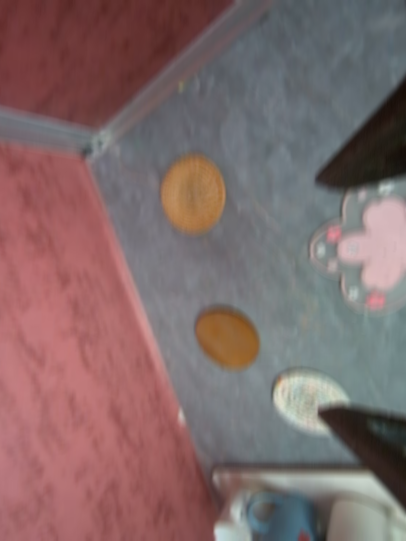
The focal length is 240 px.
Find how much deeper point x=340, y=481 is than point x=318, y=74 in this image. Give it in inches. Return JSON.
{"value_in": 2.7}

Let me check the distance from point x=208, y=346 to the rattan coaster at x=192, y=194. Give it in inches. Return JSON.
{"value_in": 10.1}

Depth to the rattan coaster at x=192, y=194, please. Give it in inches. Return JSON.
{"value_in": 15.1}

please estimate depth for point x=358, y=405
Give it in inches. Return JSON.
{"value_in": 12.8}

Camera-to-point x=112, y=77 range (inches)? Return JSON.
{"value_in": 16.1}

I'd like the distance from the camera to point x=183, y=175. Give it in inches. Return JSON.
{"value_in": 15.1}

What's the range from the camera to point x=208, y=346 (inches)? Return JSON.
{"value_in": 16.7}

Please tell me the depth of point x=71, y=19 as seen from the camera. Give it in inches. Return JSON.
{"value_in": 12.3}

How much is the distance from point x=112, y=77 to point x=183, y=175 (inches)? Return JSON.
{"value_in": 7.3}

